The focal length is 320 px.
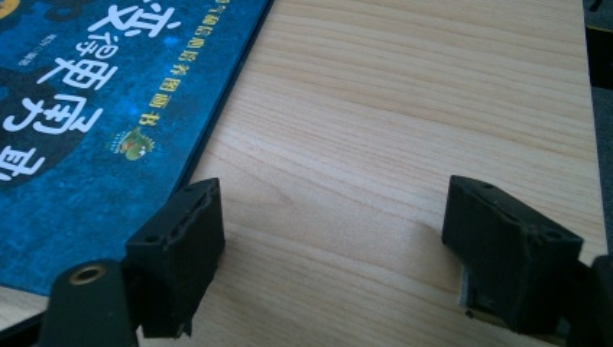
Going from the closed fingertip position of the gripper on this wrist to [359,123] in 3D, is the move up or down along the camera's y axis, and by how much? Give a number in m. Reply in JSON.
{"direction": "up", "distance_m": 0.031}

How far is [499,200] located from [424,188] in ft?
0.197

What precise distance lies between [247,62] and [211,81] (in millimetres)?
26

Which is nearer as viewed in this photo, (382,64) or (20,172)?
(20,172)

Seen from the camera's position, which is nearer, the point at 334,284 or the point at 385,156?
the point at 334,284

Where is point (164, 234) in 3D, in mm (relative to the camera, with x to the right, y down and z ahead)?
(-30, 13, 67)

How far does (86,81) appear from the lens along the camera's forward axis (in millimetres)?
167

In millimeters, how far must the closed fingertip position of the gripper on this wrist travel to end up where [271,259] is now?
39

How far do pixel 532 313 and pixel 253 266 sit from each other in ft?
0.300

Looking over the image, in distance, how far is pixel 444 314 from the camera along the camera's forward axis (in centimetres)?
11.6

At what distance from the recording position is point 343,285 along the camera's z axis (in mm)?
122

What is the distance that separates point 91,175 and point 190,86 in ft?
0.208

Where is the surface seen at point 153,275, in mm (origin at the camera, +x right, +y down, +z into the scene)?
(-32, 22, 66)

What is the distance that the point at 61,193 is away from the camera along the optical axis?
13.6 centimetres

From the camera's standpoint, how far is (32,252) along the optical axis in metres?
0.124

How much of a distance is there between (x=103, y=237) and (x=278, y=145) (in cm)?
8.1

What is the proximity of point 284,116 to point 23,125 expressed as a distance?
0.128m

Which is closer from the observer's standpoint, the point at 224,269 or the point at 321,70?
the point at 224,269

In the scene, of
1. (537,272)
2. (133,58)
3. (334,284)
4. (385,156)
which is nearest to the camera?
(537,272)

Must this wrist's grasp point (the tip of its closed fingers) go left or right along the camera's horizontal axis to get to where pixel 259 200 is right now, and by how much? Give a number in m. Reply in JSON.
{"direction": "left", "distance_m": 0.029}

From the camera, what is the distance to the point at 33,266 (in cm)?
12.2

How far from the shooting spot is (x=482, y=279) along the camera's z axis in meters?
0.081

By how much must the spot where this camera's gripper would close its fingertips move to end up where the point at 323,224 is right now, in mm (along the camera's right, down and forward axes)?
(-2, 15, 21)

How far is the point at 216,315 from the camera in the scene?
0.118m

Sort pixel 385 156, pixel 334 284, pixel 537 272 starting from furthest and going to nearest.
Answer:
1. pixel 385 156
2. pixel 334 284
3. pixel 537 272

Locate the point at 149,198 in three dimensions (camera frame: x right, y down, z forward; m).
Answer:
(-0.067, 0.011, 0.134)

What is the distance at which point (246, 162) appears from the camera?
0.148 m
